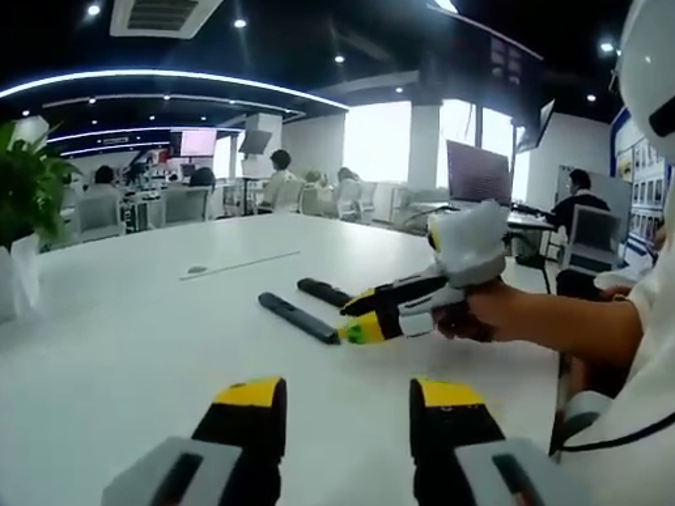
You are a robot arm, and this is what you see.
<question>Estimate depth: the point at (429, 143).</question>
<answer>Approx. 4.45 meters</answer>
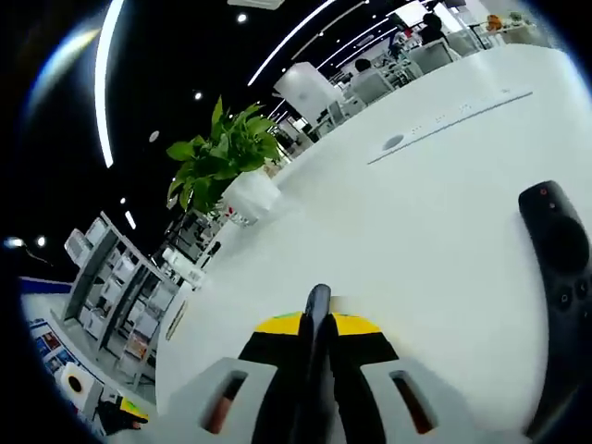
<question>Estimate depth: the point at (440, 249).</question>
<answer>Approx. 0.10 meters</answer>
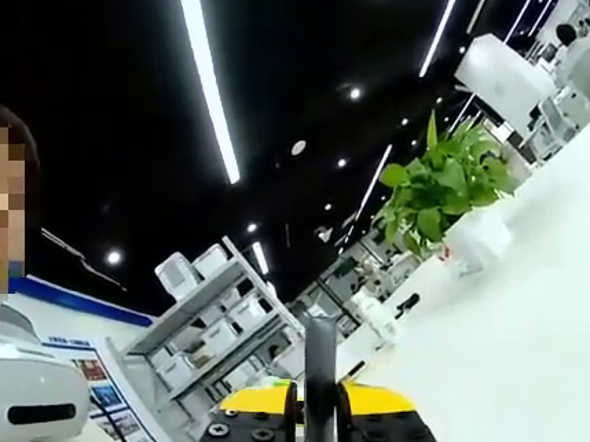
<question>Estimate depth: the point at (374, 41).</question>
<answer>Approx. 2.96 meters</answer>
